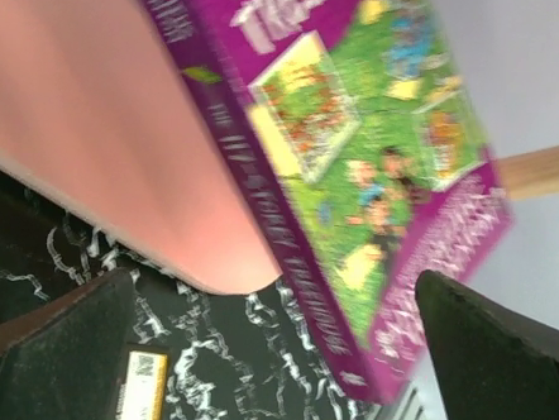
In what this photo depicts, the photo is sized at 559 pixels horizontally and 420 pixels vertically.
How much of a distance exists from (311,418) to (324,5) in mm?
411

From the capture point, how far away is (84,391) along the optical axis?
3.10 inches

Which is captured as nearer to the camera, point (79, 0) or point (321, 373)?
point (79, 0)

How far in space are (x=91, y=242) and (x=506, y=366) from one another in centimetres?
30.2

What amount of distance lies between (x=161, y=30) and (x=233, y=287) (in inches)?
10.41

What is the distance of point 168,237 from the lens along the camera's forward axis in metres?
0.349

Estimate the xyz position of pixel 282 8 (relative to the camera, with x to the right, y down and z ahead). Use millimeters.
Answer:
(1, -66, 162)

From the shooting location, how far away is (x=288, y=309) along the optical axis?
48.0 cm

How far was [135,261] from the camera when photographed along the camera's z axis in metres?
0.356

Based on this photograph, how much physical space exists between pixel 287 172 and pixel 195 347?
26.2 centimetres

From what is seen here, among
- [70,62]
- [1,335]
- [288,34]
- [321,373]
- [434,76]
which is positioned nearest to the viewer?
[1,335]

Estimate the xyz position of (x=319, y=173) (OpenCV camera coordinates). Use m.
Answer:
(0.014, -0.012, 0.171)

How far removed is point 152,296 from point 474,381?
76 mm

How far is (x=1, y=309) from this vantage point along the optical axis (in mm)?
282

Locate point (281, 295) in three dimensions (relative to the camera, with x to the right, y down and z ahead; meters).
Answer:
(0.002, 0.082, 0.474)

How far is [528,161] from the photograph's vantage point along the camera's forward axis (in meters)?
0.312

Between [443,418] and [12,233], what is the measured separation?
27.9 cm

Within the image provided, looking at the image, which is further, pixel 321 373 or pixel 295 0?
pixel 321 373

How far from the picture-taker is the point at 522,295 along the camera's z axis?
51.0 cm

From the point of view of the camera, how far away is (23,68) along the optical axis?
28.7 centimetres

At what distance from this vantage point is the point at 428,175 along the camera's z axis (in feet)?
0.711

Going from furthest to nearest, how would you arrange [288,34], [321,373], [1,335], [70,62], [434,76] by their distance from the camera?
[321,373] → [70,62] → [434,76] → [288,34] → [1,335]

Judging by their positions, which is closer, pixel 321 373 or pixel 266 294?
pixel 266 294
